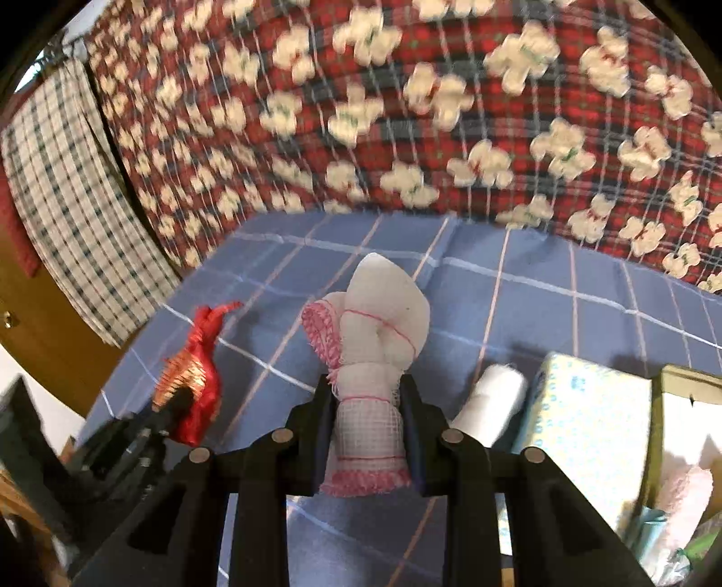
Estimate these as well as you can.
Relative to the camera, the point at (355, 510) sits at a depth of 15.4 cm.
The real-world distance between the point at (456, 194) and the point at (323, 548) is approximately 38.1 cm.
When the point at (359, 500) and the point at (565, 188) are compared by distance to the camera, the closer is the point at (359, 500).
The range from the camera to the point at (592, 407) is 11.4 cm.
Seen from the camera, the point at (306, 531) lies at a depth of 14.7 cm.
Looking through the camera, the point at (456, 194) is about 31.1 cm away.
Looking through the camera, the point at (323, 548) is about 13.7 cm away.
